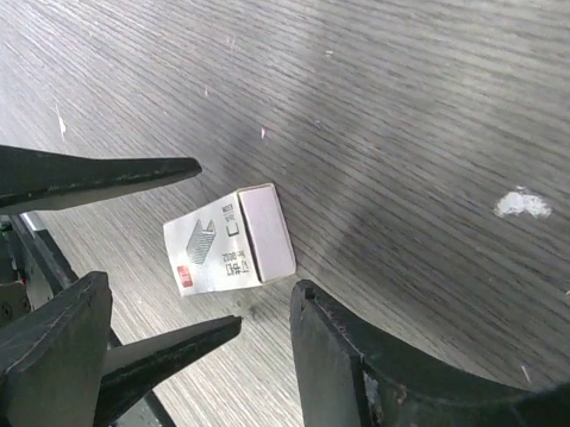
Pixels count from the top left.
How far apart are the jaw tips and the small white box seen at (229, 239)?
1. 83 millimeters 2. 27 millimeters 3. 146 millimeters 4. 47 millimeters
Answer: 2
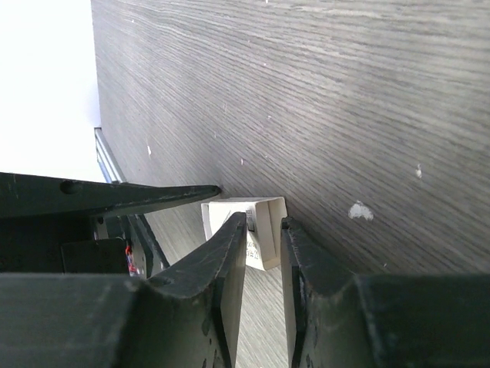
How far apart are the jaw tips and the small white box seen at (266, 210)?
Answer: 6 millimeters
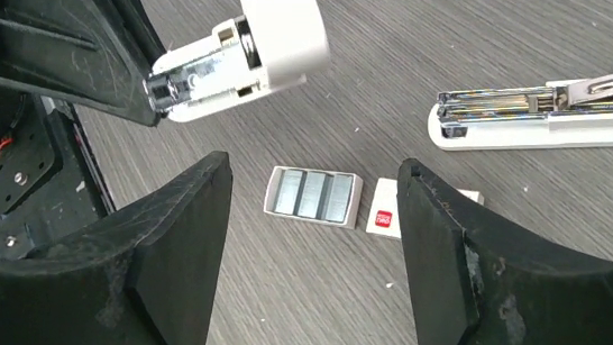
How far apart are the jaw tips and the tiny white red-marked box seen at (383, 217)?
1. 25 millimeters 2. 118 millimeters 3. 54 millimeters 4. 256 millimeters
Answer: 2
